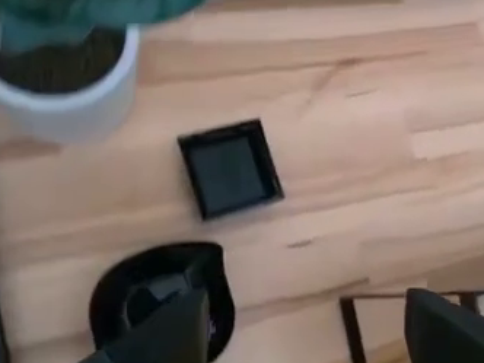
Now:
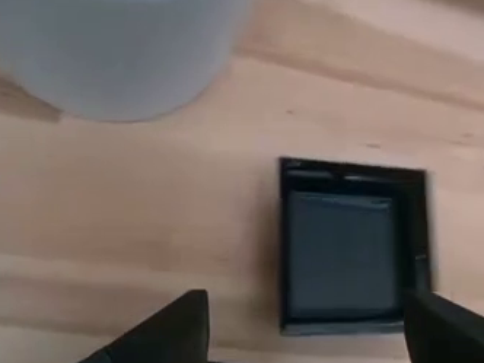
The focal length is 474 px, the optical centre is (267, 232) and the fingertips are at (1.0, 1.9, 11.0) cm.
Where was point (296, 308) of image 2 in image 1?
[208, 208]
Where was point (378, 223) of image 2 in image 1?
[242, 151]
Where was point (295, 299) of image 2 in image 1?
[207, 206]
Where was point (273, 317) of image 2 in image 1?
[198, 217]
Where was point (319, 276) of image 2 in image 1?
[218, 189]
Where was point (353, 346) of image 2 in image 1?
[244, 219]
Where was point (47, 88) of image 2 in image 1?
[53, 138]
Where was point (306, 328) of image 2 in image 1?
[217, 217]
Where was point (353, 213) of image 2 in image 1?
[227, 151]
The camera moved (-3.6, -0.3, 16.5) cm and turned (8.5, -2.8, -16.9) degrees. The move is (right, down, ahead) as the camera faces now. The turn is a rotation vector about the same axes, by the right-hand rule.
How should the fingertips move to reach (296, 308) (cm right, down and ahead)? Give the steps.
Same point in image 1: (208, 208)
Lens distortion: small
Corrected for the turn = (208, 208) rotated by (-8.5, 2.8, 16.9) degrees = (230, 265)
Disparity in x = 230 - 296 = -66 px
Pixels from centre = 230 - 267 = -37 px
Depth = (focal length * move right - pixels from centre * move ahead) / disparity = (474 * (-3.6) - (-37) * 16.5) / (-66) = (-1706.4 - (-610.5)) / (-66) = -1095.9 / (-66) = 16.6 cm
Right of the camera = (x - centre x) * depth / focal length = (296 - 267) * 16.6 / 474 = 1.0 cm
Down from the camera = (y - centre y) * depth / focal length = (308 - 232) * 16.6 / 474 = 2.7 cm
Offset = (right, down, depth) - fingertips = (1.0, 2.7, 16.6) - (1.0, 1.9, 11.0) = (0.0, 0.8, 5.6) cm
Is that point where the fingertips would close? no
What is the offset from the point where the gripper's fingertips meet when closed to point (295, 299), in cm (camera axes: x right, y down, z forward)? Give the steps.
Same point in image 1: (207, 206)
Lens distortion: small
Corrected for the turn = (207, 206) rotated by (-8.5, 2.8, 16.9) degrees = (230, 263)
Disparity in x = 230 - 295 = -65 px
Pixels from centre = 230 - 267 = -37 px
Depth = (focal length * move right - pixels from centre * move ahead) / disparity = (474 * (-3.6) - (-37) * 16.5) / (-65) = (-1706.4 - (-610.5)) / (-65) = -1095.9 / (-65) = 16.9 cm
Right of the camera = (x - centre x) * depth / focal length = (295 - 267) * 16.9 / 474 = 1.0 cm
Down from the camera = (y - centre y) * depth / focal length = (299 - 232) * 16.9 / 474 = 2.4 cm
Offset = (right, down, depth) - fingertips = (1.0, 2.4, 16.9) - (1.0, 1.9, 11.0) = (0.0, 0.5, 5.9) cm
Is that point where the fingertips would close? no
